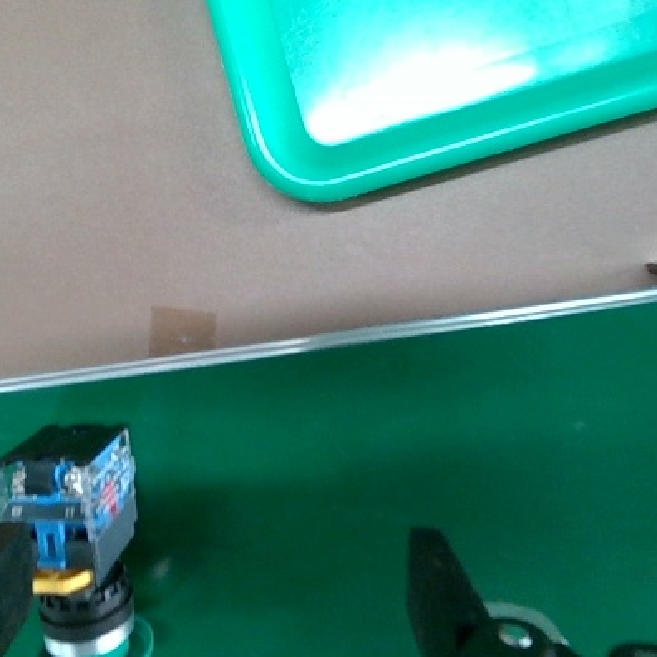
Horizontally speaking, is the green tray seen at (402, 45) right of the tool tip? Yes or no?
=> yes
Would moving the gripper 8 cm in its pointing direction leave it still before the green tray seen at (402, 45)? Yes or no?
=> yes
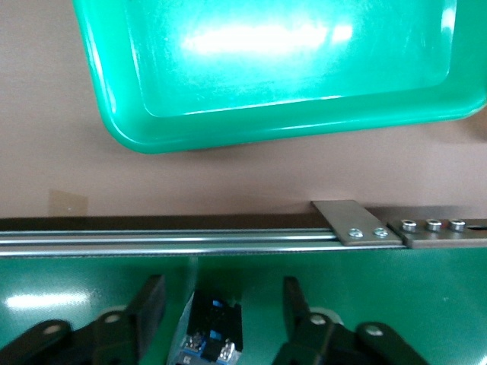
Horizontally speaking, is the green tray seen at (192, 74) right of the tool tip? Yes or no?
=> no
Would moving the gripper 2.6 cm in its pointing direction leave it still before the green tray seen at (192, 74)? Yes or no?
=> yes
